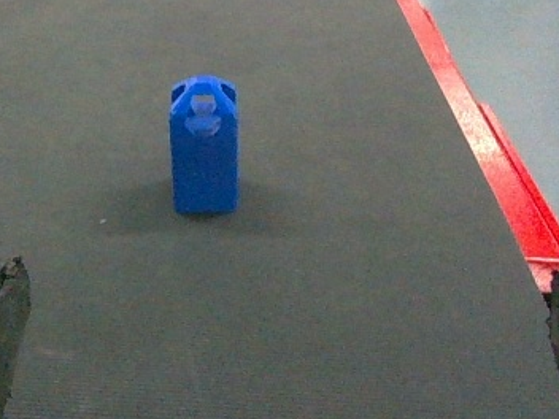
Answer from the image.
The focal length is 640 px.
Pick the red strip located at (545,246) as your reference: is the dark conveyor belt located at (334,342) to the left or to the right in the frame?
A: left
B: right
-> A
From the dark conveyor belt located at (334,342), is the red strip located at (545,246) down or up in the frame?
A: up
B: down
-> A
